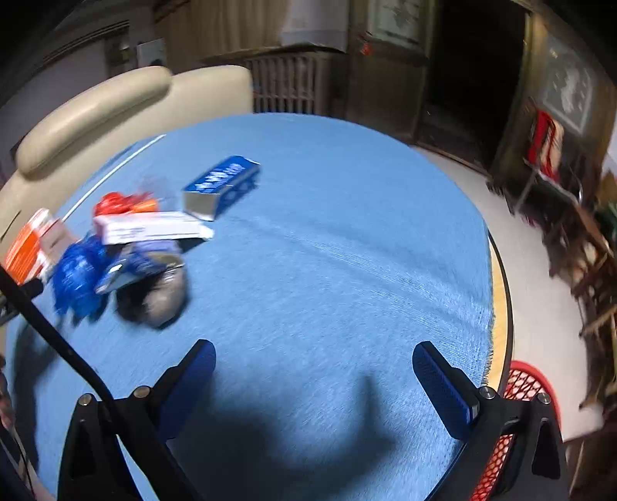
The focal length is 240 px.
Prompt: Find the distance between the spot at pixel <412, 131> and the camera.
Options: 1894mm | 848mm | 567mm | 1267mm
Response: 1894mm

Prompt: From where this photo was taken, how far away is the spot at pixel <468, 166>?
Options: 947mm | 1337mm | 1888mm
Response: 1888mm

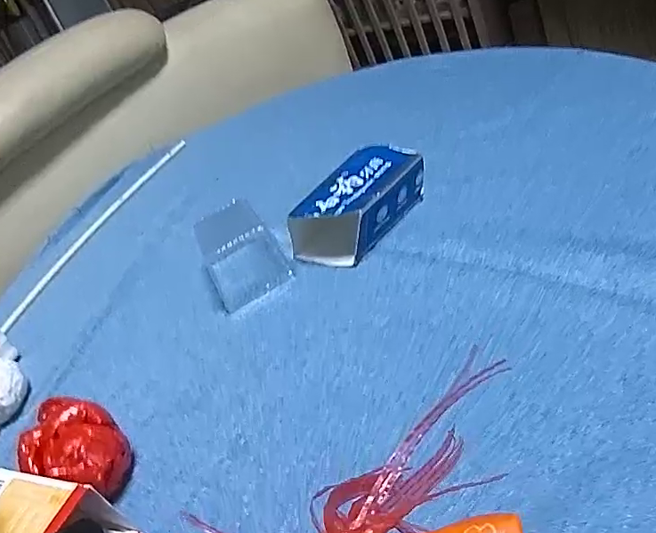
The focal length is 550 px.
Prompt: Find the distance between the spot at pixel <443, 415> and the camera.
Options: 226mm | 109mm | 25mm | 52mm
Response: 226mm

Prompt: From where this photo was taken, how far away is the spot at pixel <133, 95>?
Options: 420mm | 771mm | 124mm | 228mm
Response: 771mm

